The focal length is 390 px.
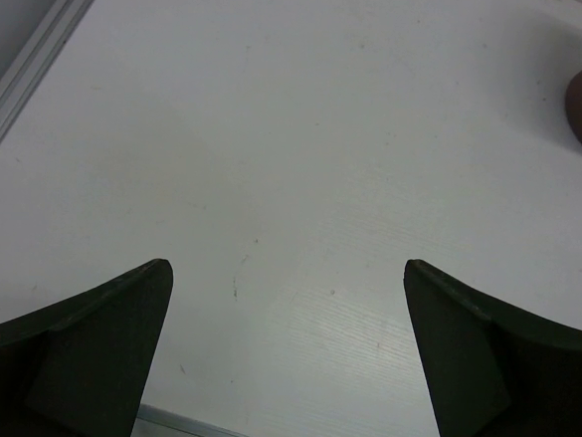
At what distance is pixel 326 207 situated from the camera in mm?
412

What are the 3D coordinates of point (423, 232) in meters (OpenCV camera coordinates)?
(0.145, 0.015, 0.421)

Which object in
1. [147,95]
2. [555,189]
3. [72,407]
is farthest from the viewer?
[555,189]

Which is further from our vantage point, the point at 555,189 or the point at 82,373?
the point at 555,189

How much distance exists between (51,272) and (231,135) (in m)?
0.215

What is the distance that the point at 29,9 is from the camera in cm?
48.5

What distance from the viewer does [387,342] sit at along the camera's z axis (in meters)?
0.378

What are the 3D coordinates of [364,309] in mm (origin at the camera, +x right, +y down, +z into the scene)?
(74, 91, 385)

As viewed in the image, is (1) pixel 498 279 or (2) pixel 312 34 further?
(2) pixel 312 34

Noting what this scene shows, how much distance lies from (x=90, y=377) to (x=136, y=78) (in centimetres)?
39.6

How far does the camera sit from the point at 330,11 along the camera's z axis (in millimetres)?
496

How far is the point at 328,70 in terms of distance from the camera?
0.467 m

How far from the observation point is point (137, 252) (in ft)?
1.205

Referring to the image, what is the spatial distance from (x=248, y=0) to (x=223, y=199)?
0.861 ft

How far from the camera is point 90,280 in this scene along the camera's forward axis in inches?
13.92

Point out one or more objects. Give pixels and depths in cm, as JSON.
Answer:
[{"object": "table", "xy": [285, 281], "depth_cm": 38.1}]

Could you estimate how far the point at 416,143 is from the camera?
455 mm

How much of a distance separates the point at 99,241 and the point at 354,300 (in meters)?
0.250
